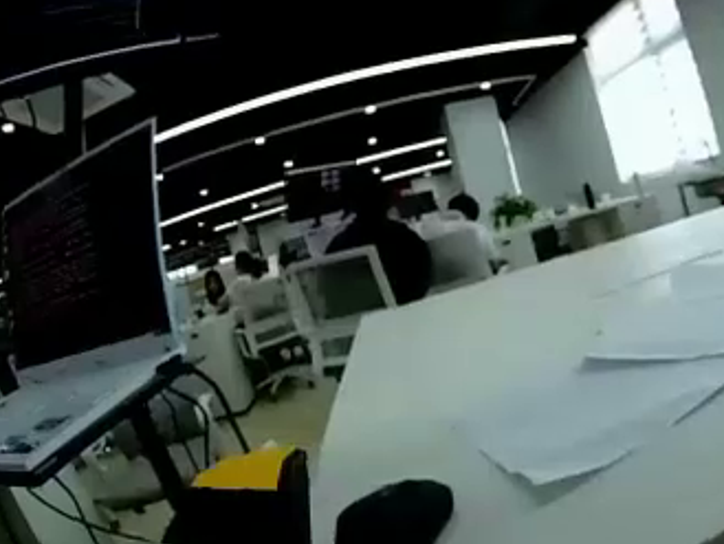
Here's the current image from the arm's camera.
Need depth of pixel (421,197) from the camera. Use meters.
5.47

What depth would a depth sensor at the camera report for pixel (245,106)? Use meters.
4.19

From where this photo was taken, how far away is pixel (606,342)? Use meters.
0.48

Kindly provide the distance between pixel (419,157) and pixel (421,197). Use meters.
0.48

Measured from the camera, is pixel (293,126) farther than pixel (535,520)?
Yep.

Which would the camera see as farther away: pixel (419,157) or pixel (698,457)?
pixel (419,157)

